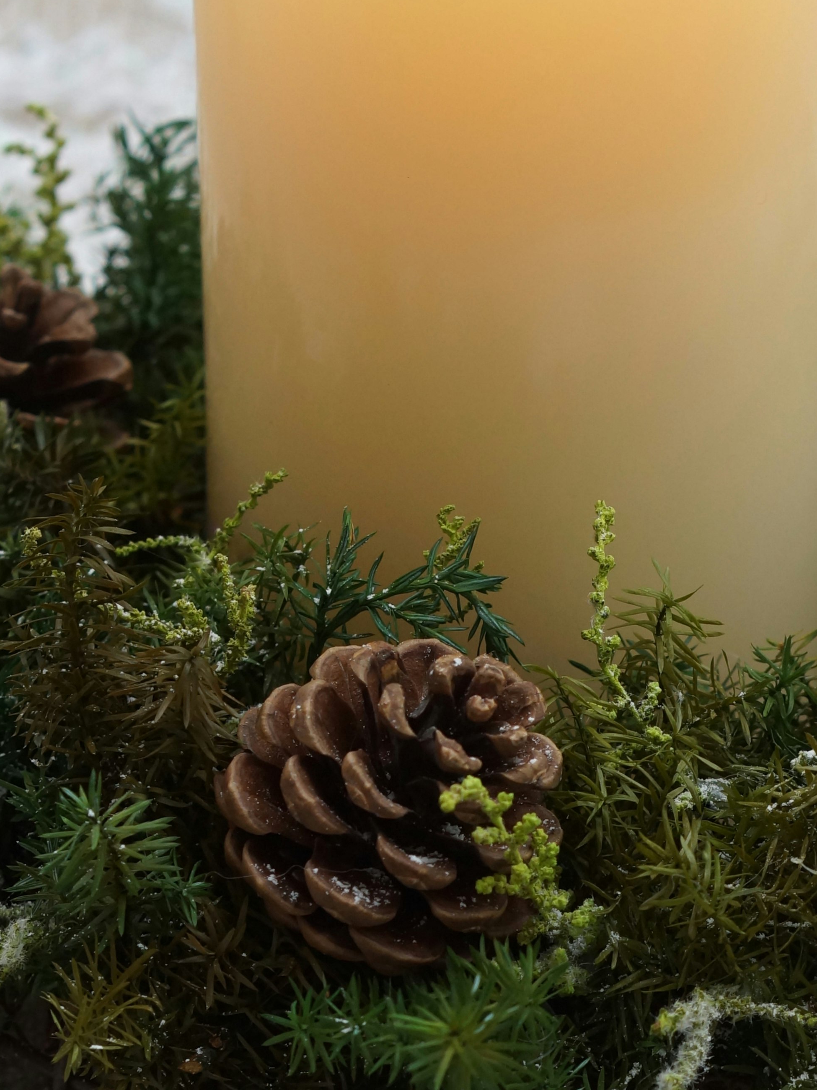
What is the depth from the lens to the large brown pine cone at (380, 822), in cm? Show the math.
Edge pixels: (214, 778), (559, 778)
Real size parallel to the image plane ≈ 3.9 cm
Size in pixels = 559 − 214 = 345 px
Focal length ≈ 5910 px
Distance from the camera = focal length × real size ÷ size in pixels = 5910 × 3.9 ÷ 345 = 66.8 cm
